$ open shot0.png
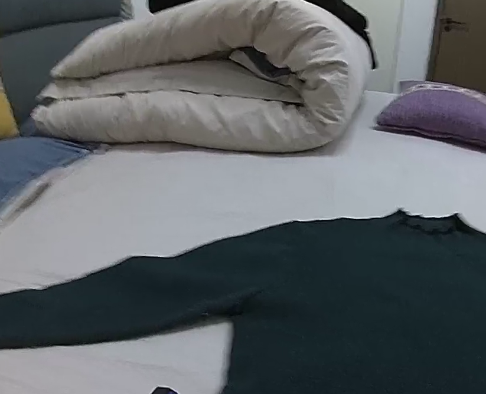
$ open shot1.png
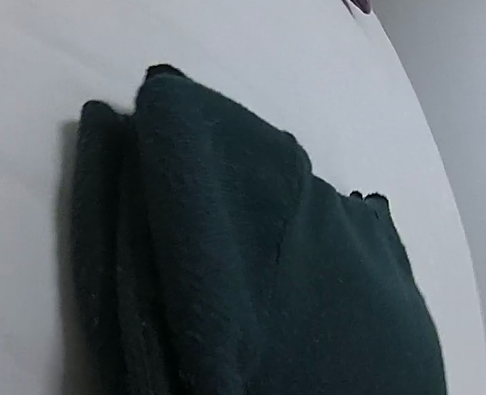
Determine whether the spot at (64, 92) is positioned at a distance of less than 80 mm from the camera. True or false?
False
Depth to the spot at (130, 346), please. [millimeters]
93 mm
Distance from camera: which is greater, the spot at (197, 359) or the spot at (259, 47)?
The spot at (259, 47)
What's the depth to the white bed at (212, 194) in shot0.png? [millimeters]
591 mm
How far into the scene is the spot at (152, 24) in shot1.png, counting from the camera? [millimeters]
211 mm
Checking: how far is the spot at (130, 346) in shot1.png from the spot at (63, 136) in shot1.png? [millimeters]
82 mm
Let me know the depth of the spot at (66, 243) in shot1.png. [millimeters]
122 mm
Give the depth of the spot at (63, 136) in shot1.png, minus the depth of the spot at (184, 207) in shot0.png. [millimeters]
-424 mm
